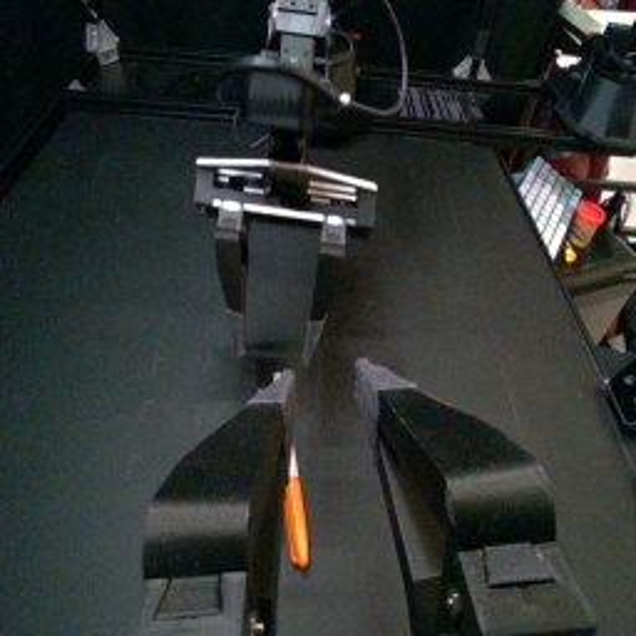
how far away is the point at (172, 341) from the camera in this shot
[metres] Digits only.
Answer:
0.40
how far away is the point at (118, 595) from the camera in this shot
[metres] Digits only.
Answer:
0.28
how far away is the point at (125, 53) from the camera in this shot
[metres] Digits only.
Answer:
0.78
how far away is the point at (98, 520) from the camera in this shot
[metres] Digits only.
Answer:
0.30
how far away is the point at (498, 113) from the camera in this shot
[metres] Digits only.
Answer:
0.85
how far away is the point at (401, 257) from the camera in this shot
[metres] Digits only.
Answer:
0.51
